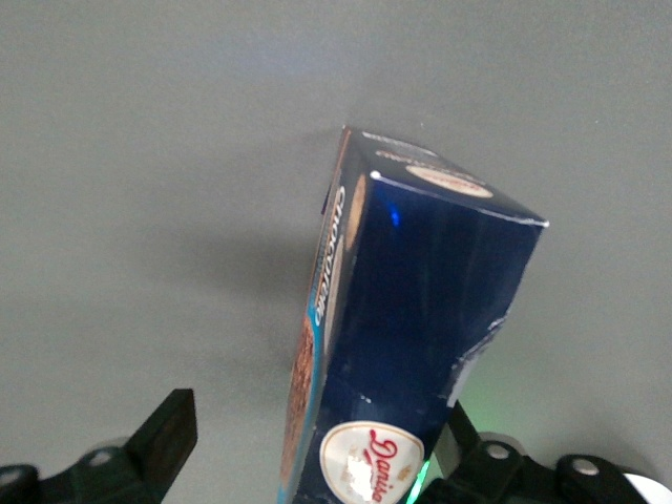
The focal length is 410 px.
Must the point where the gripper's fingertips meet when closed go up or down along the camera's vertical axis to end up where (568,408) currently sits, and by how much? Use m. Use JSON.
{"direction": "down", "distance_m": 0.062}

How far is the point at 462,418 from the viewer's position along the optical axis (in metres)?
0.122

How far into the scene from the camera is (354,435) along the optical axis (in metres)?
0.119

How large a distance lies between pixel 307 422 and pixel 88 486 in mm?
64

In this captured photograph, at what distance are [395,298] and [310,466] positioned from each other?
0.063m

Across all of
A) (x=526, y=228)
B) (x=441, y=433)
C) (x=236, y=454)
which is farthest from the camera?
(x=236, y=454)

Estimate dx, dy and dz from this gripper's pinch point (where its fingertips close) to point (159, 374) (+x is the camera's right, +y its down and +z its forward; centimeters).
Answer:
(-11.0, 2.7, 11.3)

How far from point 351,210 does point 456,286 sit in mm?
35

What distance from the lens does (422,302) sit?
0.103 m

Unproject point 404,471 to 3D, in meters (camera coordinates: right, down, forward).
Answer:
(0.020, 0.066, 0.124)

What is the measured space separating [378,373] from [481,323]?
3.0 cm

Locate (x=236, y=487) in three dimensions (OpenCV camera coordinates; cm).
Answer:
(-7.9, 17.8, 31.3)

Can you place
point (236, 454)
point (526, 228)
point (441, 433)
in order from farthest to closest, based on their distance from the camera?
1. point (236, 454)
2. point (441, 433)
3. point (526, 228)

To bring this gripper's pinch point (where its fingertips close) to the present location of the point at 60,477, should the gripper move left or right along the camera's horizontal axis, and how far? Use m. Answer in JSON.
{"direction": "left", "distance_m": 0.060}

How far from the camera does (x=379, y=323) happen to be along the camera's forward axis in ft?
0.345

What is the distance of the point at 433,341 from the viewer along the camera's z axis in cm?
10.7

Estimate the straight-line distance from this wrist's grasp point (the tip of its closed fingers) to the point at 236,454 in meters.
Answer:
0.177

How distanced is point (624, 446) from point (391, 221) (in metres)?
0.348

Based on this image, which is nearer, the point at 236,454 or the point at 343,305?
the point at 343,305

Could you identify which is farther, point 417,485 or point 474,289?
point 417,485

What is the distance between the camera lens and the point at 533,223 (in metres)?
0.098

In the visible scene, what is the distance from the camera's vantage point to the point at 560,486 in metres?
0.095

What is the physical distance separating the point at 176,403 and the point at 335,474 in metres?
0.057

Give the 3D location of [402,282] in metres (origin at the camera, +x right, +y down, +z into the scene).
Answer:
(0.016, 0.006, 0.100)

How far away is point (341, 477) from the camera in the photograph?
4.95 inches

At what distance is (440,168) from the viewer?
0.138 m
